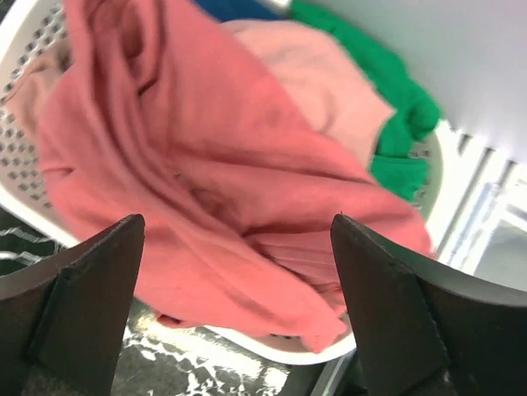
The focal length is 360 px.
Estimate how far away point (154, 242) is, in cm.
20.5
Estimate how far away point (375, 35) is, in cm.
28.1
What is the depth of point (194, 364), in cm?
36.7
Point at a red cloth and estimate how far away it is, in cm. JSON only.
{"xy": [167, 125], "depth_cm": 20.1}
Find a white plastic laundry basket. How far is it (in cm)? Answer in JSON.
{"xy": [2, 158], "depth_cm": 26.5}
